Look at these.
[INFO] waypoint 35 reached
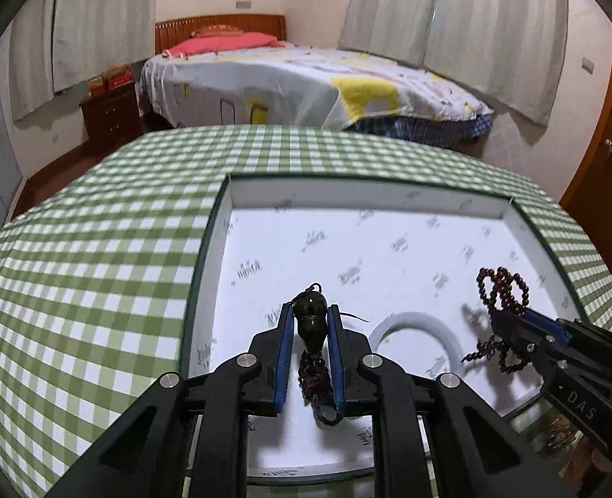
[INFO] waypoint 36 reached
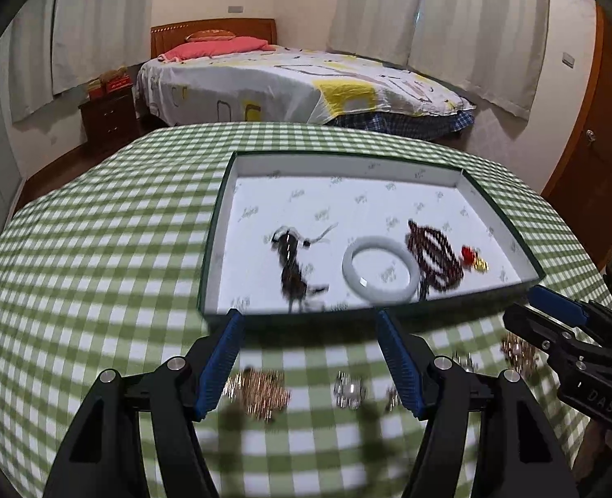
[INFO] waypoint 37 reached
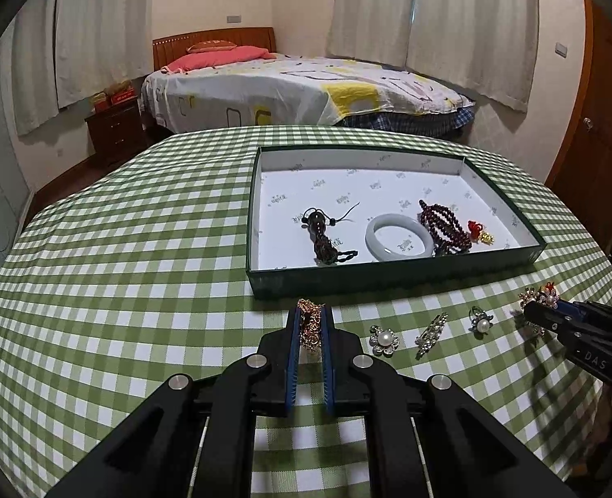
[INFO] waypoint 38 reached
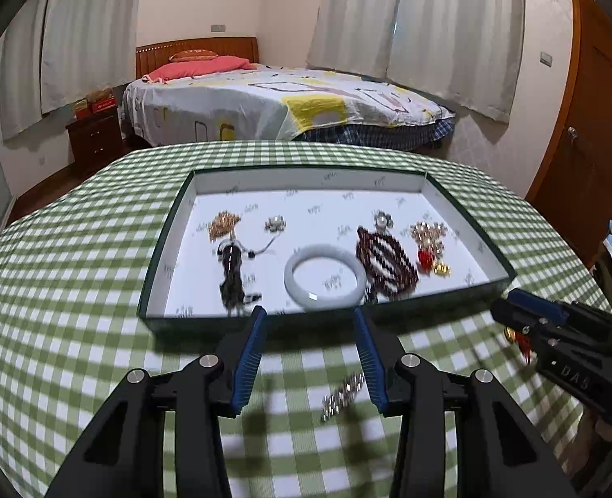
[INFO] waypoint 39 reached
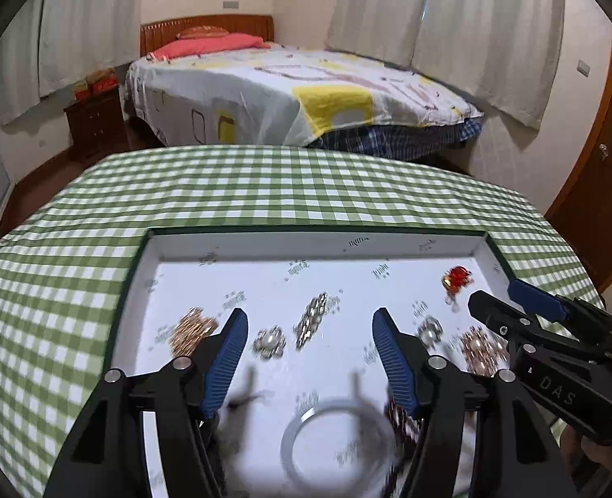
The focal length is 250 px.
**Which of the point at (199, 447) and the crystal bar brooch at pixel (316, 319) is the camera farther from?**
the crystal bar brooch at pixel (316, 319)

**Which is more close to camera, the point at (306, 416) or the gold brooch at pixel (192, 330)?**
the point at (306, 416)

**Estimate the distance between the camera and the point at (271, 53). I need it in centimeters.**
111.8 cm

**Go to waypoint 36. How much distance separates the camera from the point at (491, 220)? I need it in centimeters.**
26.6 cm

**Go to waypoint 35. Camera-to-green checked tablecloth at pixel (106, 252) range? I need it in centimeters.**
17.6 cm

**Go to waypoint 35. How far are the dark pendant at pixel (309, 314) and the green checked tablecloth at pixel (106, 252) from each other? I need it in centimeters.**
19.5 cm

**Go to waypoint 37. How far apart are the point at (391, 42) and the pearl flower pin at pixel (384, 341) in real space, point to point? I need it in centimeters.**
205.3 cm

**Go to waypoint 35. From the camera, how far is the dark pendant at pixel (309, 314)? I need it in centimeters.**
11.7 cm

